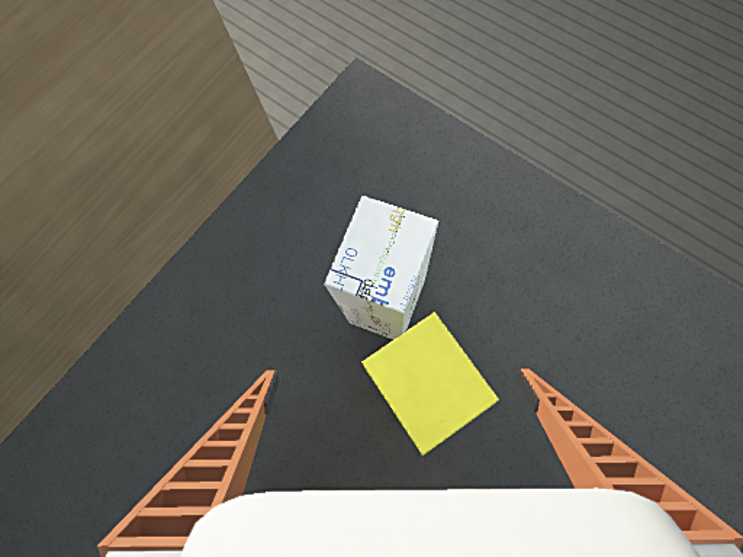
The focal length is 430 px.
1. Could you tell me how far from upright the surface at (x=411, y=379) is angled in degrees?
90
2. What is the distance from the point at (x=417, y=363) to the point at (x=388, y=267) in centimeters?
5.6
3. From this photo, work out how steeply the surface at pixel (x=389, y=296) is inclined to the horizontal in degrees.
1
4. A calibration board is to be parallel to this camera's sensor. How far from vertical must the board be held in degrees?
74
